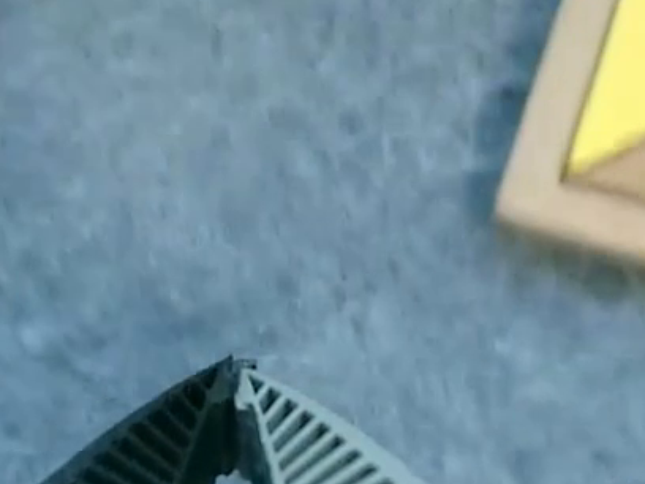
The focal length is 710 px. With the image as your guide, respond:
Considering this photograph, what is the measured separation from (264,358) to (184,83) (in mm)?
62

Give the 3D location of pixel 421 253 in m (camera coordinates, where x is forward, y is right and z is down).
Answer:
(0.141, 0.019, 0.002)

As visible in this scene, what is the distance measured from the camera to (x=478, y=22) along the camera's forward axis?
0.496 feet

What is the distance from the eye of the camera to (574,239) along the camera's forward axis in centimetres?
13.1

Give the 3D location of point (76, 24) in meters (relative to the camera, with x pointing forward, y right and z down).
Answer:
(0.159, -0.055, -0.049)

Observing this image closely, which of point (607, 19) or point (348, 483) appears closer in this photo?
point (348, 483)

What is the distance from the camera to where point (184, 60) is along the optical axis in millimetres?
155

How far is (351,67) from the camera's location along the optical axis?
0.497ft

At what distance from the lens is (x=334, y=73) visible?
0.15m

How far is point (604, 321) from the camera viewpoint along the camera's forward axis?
0.443 feet

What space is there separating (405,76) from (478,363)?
0.195 ft

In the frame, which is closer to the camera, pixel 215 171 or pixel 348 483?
pixel 348 483

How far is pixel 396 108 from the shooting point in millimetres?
148

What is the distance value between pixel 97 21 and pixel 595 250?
4.50 inches

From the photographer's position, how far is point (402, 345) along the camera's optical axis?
0.449 ft

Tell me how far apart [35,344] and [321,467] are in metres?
0.07

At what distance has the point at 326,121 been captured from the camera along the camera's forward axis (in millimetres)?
149

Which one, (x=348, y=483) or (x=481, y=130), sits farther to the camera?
(x=481, y=130)

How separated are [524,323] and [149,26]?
0.330 ft

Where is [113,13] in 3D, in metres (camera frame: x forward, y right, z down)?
(0.159, -0.047, -0.051)

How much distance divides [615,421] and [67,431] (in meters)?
0.10
